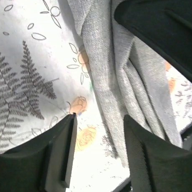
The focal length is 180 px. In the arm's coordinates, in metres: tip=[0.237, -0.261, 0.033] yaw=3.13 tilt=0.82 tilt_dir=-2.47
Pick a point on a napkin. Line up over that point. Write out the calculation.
Napkin: pixel (120, 75)
Where the gripper would land: (82, 106)
Gap right in the image ≈ 0.033 m
Gap up in the image ≈ 0.027 m
Image right, in the arm's axes = (cos(yaw), sin(yaw)) = (cos(3.13), sin(3.13)) = (-1.000, 0.012)
Image up, in the arm's axes = (-sin(yaw), cos(yaw)) = (-0.012, -1.000)
Move = gap right × image right + gap up × image up = 0.033 × (-1.000, 0.012) + 0.027 × (-0.012, -1.000) = (-0.033, -0.027) m
New position = tip + move = (0.237, -0.261) + (-0.033, -0.027) = (0.204, -0.288) m
Distance to move = √((-0.033)² + (-0.027)²) = 0.043 m
Lined up before the move (within 0.02 m)? 0.043 ≥ 0.02, so no
